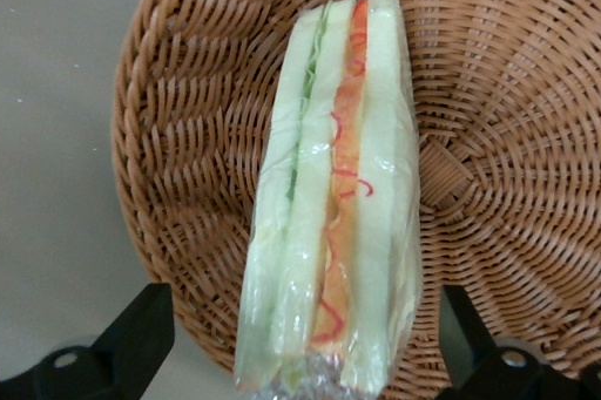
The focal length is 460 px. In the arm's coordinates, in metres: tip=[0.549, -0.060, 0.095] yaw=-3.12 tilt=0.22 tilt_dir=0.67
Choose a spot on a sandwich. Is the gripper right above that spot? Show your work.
Sandwich: pixel (335, 198)
Going straight down, the gripper lands at: (309, 291)
Error right in the image ≈ 0.010 m
Error up in the image ≈ 0.037 m
Image right, in the arm's axes = (cos(yaw), sin(yaw)) = (cos(-3.12), sin(-3.12)) = (-1.000, -0.022)
Image up, in the arm's axes = (-sin(yaw), cos(yaw)) = (0.022, -1.000)
Move = error right * image right + error up * image up = 0.010 * (-1.000, -0.022) + 0.037 * (0.022, -1.000) = (-0.009, -0.037) m
Target = tip + move = (0.549, -0.060) + (-0.009, -0.037) = (0.540, -0.097) m
Distance to move = sqrt((-0.009)^2 + (-0.037)^2) = 0.038 m
Lined up (within 0.02 m)? 0.038 >= 0.02, so no
